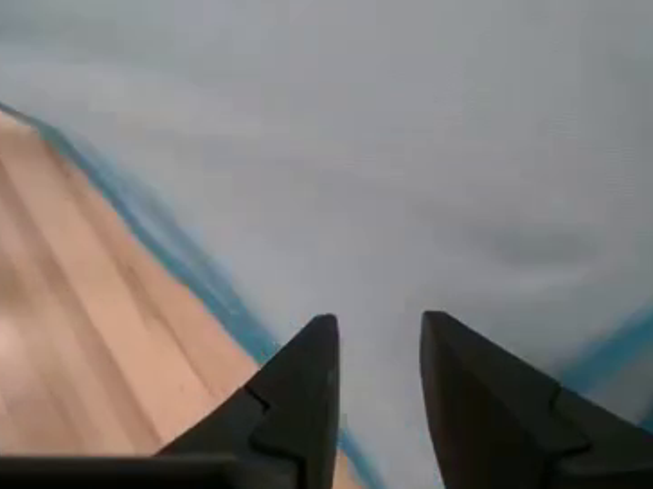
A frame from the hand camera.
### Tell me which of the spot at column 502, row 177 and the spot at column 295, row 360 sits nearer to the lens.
the spot at column 295, row 360

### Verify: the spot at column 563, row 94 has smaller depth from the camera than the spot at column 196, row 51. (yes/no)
yes

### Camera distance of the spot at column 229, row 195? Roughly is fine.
approx. 0.21 meters

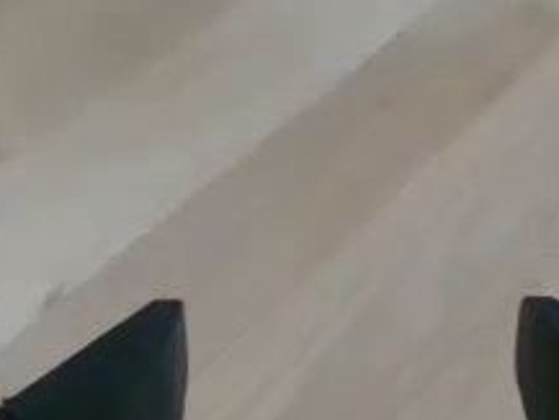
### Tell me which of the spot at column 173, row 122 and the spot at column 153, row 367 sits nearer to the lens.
the spot at column 153, row 367

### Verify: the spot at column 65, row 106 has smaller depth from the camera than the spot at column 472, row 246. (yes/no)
yes

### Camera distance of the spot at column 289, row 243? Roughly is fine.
approx. 0.30 meters

